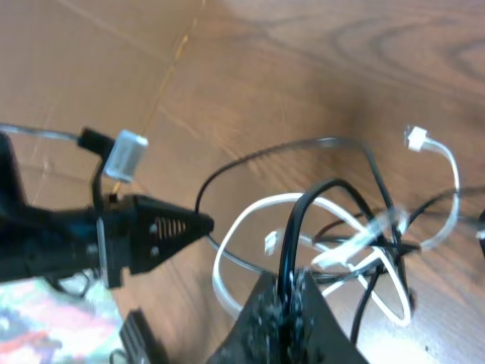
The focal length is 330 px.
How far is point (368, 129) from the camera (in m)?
0.435
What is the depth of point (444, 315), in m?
0.323
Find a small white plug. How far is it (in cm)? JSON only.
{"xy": [417, 137], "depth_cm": 38.8}
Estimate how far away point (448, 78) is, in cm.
38.1
